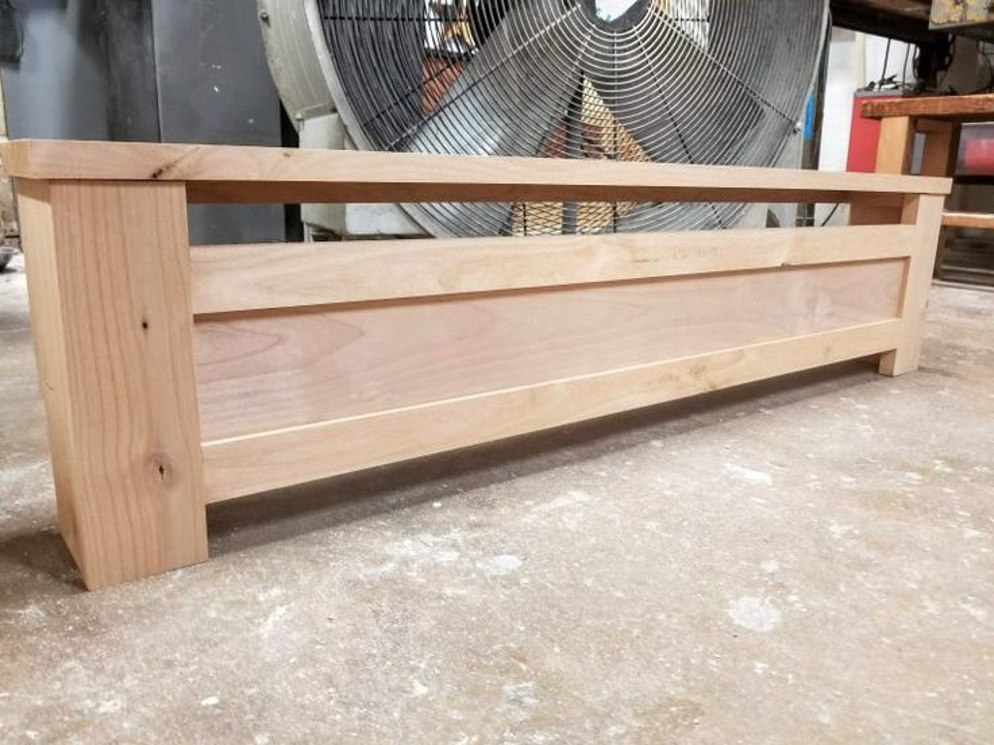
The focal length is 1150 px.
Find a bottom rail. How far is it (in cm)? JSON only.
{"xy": [512, 412], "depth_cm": 170.0}
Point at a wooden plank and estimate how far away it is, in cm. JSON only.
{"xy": [507, 263], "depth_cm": 163.7}
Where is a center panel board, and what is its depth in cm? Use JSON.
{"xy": [509, 340], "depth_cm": 169.0}
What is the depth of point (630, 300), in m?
1.825
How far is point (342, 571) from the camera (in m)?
1.466
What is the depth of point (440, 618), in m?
1.366
